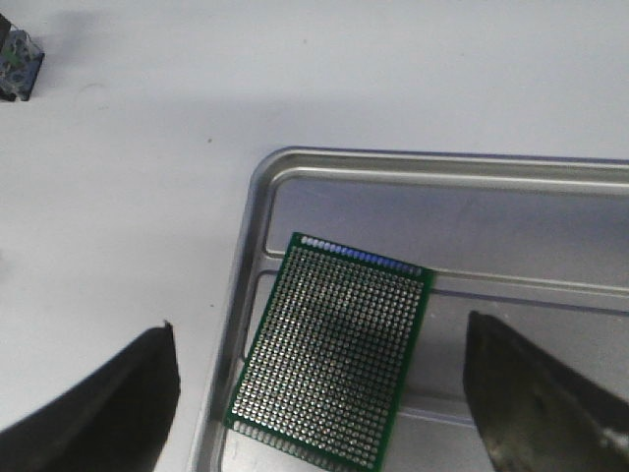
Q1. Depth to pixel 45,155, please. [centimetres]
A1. Close to 25.4 cm.

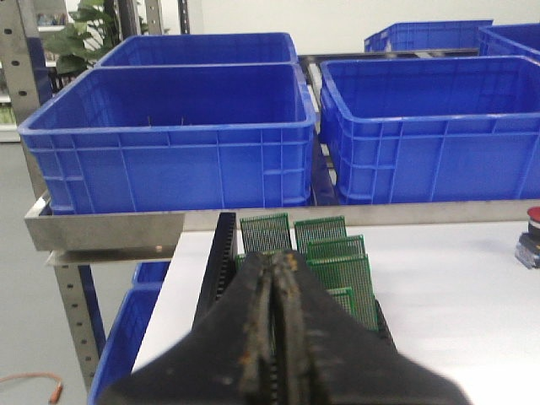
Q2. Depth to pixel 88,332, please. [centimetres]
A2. Close to 90.1 cm.

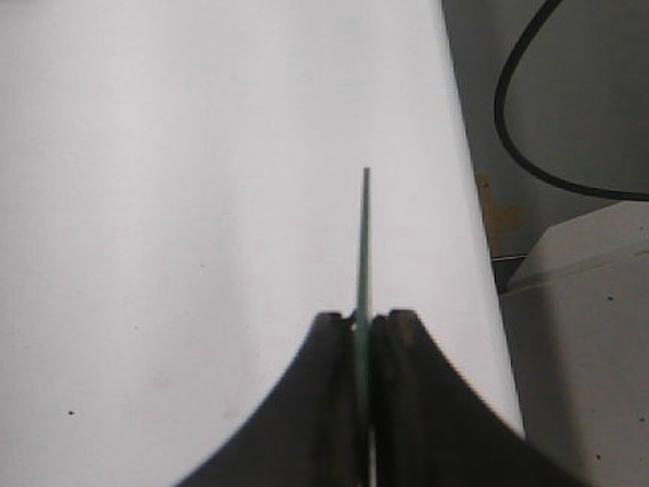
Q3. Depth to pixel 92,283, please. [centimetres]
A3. Close to 29.1 cm.

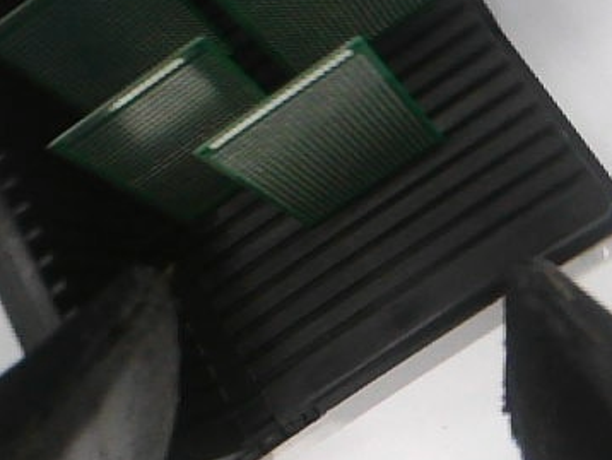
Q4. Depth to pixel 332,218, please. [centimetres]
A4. Close to 31.1 cm.

